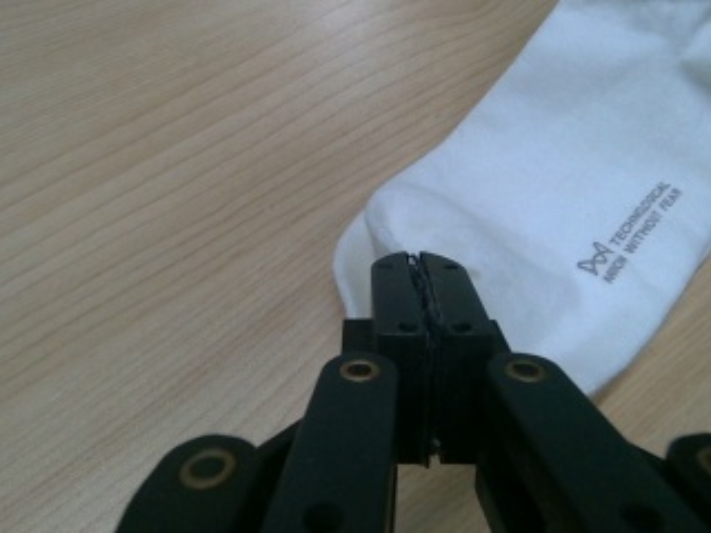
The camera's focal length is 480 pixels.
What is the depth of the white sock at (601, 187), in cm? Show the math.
Physical span ≈ 8.4 cm
Opposite edges: (496, 86), (691, 274)
Apparent span = √((691 − 496)² + (274 − 86)²) = 271 px
Distance from the camera = focal length × physical span / apparent span = 480 × 8.4 / 271 = 14.9 cm
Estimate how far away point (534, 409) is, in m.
0.062
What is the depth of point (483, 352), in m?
0.076
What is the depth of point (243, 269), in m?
0.149
